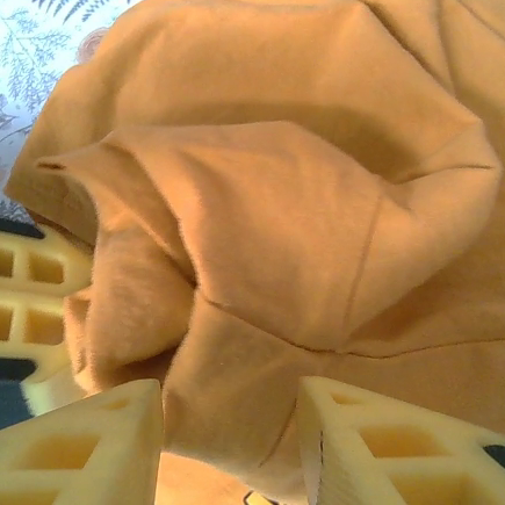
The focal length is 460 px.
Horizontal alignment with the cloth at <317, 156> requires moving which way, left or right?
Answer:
right
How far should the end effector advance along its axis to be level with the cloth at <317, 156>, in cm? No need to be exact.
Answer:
6 cm
